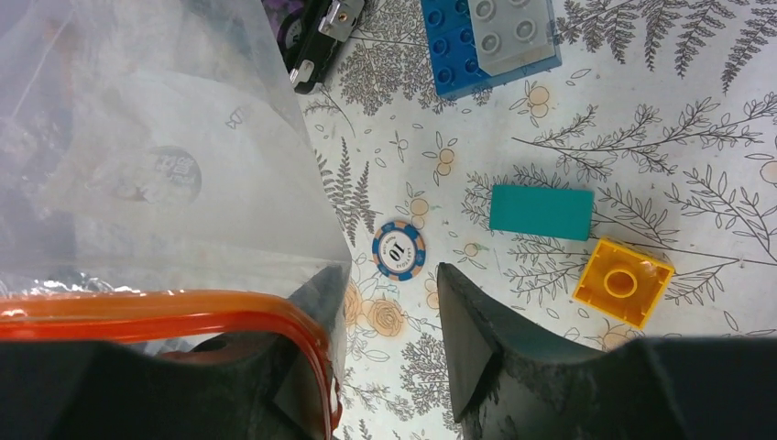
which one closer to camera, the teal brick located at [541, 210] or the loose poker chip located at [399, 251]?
teal brick
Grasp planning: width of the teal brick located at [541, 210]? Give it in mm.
25
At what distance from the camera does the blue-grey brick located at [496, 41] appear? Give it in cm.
18.1
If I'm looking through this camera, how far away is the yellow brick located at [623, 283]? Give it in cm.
18.1
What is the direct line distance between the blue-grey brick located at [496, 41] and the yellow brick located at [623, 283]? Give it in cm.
12.6
